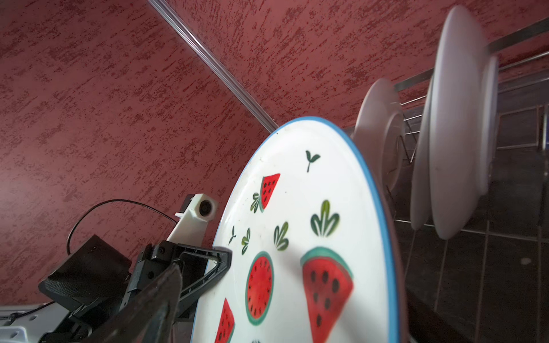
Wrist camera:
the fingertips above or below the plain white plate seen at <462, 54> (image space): Below.
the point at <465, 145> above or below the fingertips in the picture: Above.
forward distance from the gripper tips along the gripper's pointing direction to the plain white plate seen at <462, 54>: 3.6 in.
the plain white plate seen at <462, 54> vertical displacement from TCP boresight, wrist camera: Up 3.7 in.
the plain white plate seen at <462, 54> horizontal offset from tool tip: Right 5.4 in.
